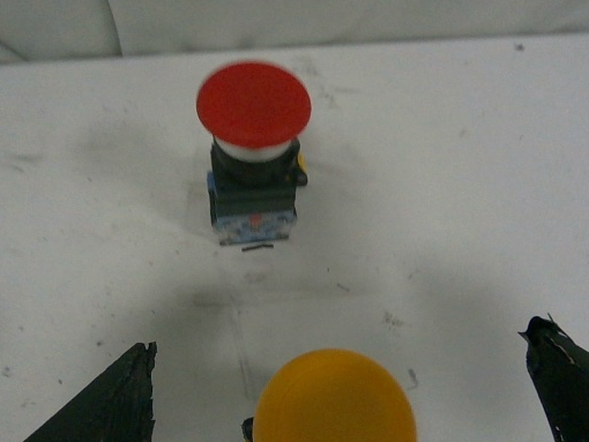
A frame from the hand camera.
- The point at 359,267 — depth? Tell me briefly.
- Maybe 21 centimeters.
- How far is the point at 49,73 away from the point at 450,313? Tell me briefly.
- 25 centimeters or so.
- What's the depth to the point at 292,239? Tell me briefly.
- The camera is 22 centimeters from the point at 292,239.
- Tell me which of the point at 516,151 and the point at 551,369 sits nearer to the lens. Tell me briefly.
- Should be the point at 551,369.
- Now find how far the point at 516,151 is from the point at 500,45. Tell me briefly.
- I'd say 9 centimeters.
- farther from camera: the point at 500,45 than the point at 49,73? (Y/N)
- Y.
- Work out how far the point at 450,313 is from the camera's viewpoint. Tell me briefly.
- Close to 20 centimeters.
